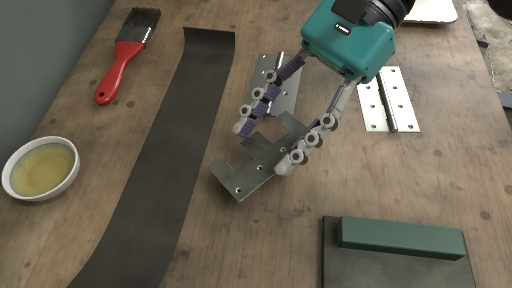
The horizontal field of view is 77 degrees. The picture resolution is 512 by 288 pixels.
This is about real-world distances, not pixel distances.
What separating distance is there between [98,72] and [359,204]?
431 millimetres

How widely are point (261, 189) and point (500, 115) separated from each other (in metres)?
0.352

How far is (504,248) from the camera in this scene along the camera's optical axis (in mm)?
348

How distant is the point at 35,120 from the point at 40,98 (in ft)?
0.105

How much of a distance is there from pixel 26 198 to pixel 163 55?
0.937ft

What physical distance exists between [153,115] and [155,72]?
8.7 cm

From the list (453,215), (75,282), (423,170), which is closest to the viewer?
(75,282)

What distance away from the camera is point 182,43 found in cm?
54.3

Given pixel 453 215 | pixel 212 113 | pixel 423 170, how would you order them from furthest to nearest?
pixel 212 113 > pixel 423 170 > pixel 453 215

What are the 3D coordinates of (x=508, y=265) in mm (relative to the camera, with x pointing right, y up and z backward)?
(265, -127, -338)

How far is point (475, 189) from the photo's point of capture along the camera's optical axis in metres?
0.387

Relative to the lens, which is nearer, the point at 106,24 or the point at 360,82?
the point at 360,82

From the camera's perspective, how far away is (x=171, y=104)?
0.466 m

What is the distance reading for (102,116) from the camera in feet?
1.500

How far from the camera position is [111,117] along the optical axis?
45.6cm

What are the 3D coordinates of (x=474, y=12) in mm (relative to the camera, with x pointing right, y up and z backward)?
(1387, 835, -2048)

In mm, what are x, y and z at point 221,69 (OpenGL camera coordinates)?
(-54, 117, -505)

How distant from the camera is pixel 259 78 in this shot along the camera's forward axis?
1.614ft

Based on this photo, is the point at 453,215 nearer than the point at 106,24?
Yes

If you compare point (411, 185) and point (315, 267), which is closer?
point (315, 267)

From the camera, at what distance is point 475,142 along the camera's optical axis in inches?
16.71

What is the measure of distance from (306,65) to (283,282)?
32.4cm

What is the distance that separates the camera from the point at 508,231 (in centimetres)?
35.8
